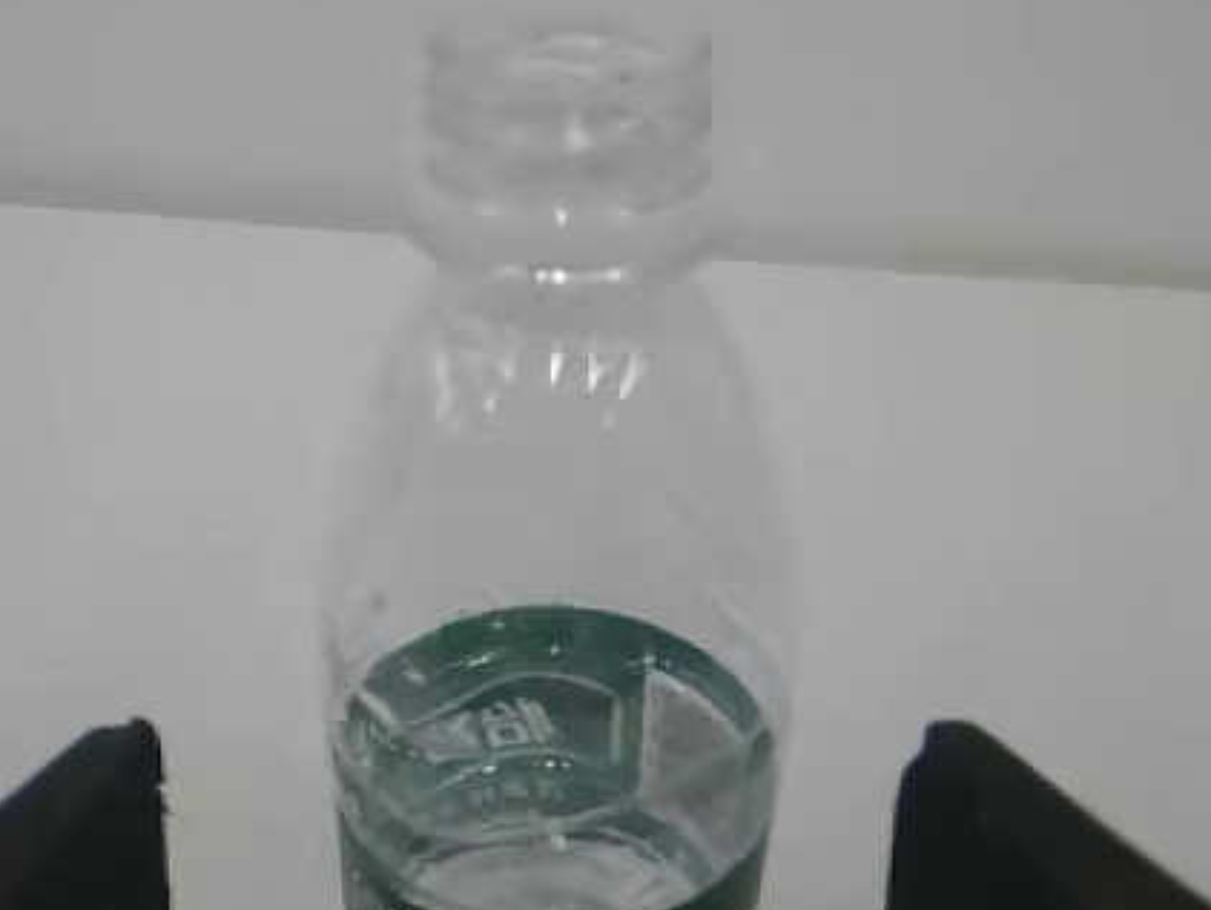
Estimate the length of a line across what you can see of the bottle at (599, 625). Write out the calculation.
Physical size ≈ 10.8 cm
Edge pixels: (325, 625), (790, 625)
Size in pixels = 790 - 325 = 465 px
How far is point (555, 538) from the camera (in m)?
0.355
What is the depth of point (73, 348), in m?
0.428
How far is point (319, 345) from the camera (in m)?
0.430
